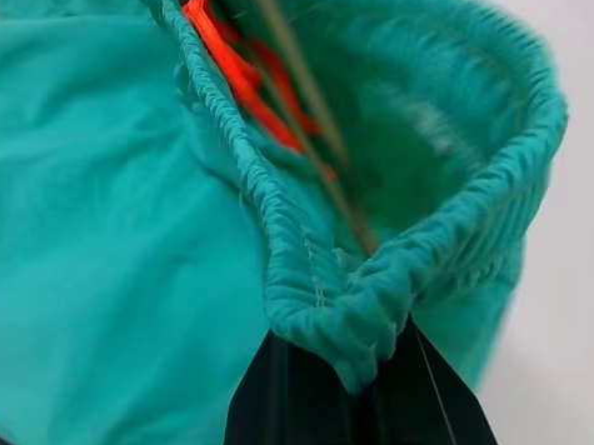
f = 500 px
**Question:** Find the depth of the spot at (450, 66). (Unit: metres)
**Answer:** 0.099 metres

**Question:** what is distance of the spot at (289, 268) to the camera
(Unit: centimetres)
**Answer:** 7.2 centimetres

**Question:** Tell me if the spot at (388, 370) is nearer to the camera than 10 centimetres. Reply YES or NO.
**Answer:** YES

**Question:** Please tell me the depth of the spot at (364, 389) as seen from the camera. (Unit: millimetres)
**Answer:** 64 millimetres

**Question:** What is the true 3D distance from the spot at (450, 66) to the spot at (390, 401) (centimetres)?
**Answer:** 6.7 centimetres

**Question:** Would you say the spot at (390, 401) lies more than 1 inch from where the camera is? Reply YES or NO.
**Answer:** YES

